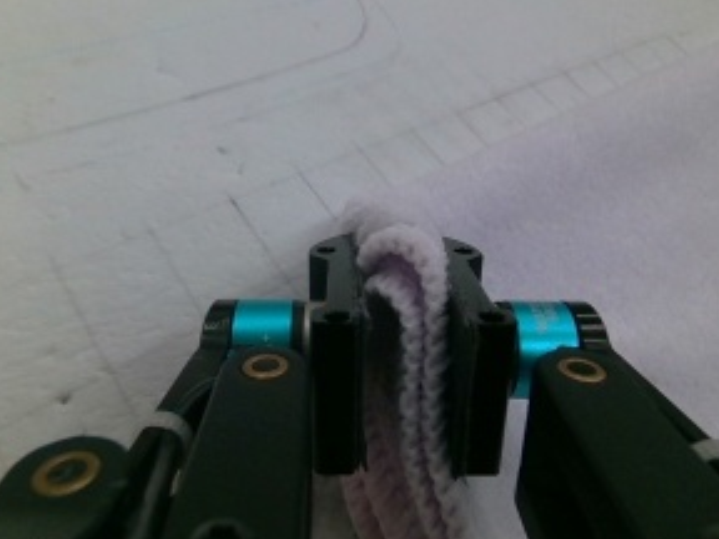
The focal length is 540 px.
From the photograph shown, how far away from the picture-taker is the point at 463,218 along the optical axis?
0.436 feet

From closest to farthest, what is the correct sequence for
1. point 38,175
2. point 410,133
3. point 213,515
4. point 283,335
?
point 213,515
point 283,335
point 38,175
point 410,133

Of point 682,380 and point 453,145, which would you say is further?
point 453,145

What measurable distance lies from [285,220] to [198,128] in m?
0.033

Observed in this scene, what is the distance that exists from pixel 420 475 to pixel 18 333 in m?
0.073

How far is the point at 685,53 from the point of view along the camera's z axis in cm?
23.6

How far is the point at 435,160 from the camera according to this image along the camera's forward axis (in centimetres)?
15.1

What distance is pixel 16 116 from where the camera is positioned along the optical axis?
116 millimetres

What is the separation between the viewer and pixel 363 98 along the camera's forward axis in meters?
0.155

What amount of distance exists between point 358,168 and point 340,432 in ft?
0.262

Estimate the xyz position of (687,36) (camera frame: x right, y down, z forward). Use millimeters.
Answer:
(148, -105, 246)

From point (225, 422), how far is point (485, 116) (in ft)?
0.453

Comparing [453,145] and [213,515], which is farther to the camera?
[453,145]

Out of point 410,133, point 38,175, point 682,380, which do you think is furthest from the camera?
point 410,133

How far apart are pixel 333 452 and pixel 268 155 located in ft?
0.260

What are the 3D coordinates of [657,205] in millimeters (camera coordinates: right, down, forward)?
(93, -20, 171)

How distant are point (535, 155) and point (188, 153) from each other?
10.1cm

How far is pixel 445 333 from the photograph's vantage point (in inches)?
3.32

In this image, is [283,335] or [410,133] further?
[410,133]

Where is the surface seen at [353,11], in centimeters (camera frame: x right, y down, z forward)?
(-0.2, -8.5, 17.6)

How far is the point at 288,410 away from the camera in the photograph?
0.061 metres

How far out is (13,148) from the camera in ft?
0.367

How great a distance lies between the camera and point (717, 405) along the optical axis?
137mm
